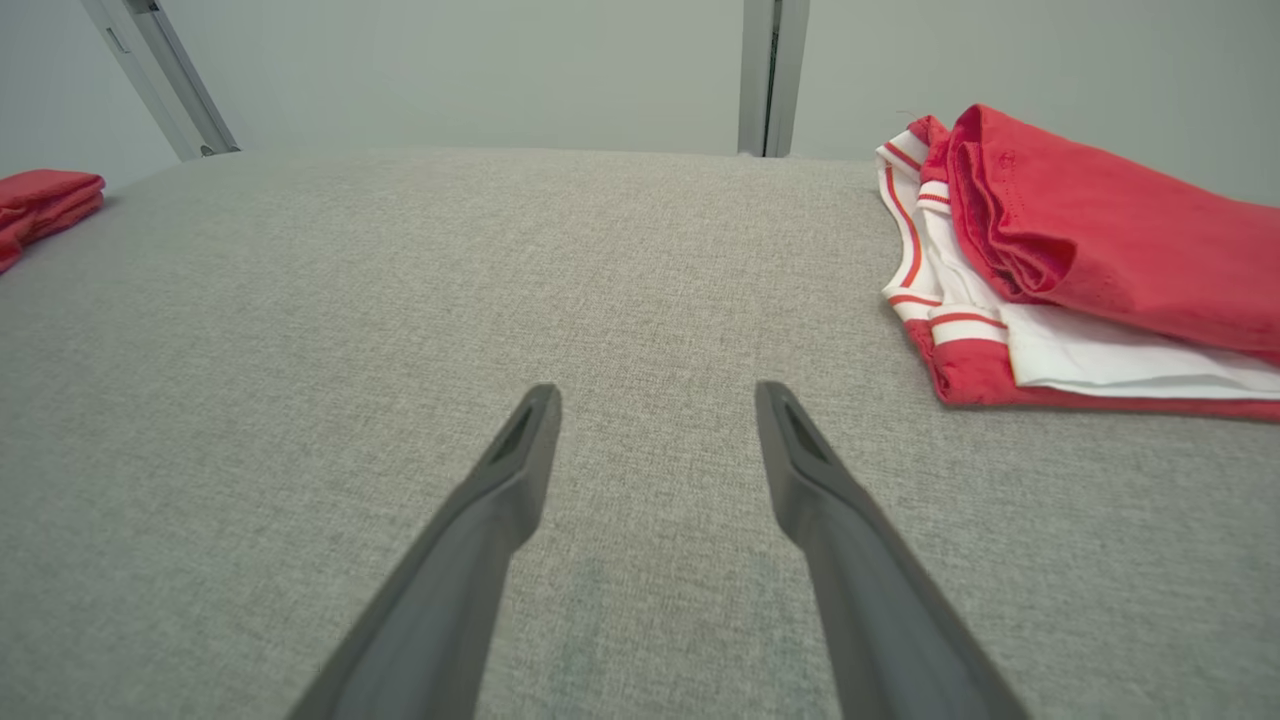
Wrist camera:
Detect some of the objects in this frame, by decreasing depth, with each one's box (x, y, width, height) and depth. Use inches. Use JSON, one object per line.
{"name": "folded red garment", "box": [947, 105, 333, 259], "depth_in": 8.2}
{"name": "folded red garment", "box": [905, 320, 375, 102], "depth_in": 6.6}

